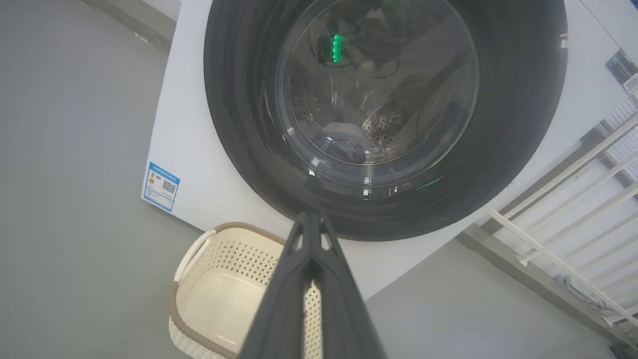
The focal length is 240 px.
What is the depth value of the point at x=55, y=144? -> Roughly 52 centimeters.
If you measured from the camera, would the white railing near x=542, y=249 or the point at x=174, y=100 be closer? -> The point at x=174, y=100.
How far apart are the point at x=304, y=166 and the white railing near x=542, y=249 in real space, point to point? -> Roughly 184 centimeters.
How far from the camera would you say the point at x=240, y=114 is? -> Roughly 37 centimeters.
